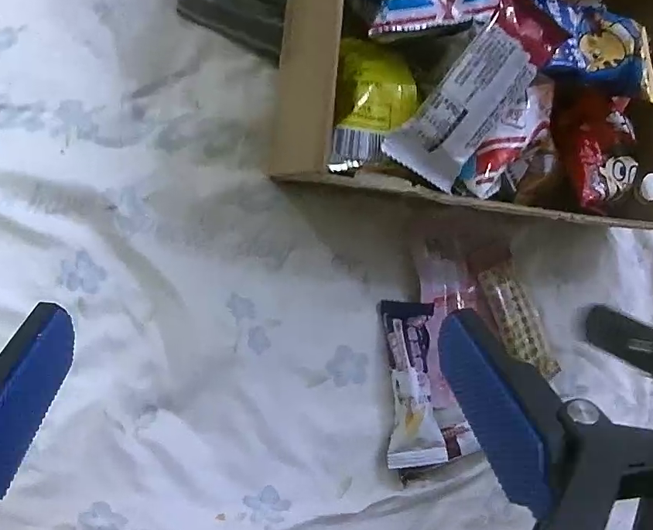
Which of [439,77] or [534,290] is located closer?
[439,77]

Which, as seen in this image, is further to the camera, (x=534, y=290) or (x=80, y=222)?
(x=534, y=290)

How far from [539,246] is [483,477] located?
153mm

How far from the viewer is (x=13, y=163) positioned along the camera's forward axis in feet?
0.687

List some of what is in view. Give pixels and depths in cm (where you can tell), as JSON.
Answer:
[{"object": "box", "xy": [305, 9]}, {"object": "bed", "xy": [111, 164], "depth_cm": 22.6}]

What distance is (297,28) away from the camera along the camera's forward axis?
0.701 ft

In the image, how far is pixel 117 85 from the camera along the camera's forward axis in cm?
23.9

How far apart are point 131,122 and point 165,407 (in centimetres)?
15.2

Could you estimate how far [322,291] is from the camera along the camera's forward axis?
0.249m

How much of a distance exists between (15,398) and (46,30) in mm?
258

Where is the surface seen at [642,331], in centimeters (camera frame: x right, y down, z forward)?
(13.4, 3.4, 16.9)

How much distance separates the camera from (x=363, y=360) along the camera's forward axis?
0.247 m

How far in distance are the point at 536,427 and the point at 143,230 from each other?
0.200 meters

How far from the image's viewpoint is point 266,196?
24.9cm

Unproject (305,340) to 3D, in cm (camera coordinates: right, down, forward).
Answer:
(-1.0, 3.8, 23.9)

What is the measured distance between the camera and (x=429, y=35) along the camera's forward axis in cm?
21.0

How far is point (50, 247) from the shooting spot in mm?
208

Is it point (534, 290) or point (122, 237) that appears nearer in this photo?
point (122, 237)
